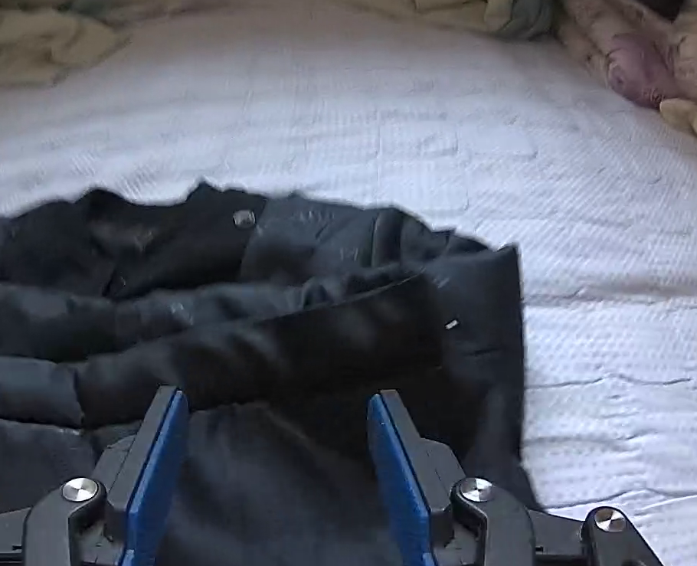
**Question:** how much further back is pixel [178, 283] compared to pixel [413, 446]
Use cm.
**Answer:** 19.9 centimetres

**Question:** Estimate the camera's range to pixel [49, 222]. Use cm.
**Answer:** 32.4 centimetres

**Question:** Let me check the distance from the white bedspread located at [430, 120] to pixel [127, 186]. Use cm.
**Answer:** 30.0 centimetres

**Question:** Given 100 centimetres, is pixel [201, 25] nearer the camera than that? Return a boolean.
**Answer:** True

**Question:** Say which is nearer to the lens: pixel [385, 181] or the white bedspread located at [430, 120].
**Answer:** Pixel [385, 181]

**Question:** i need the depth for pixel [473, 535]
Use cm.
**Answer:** 7.2 centimetres

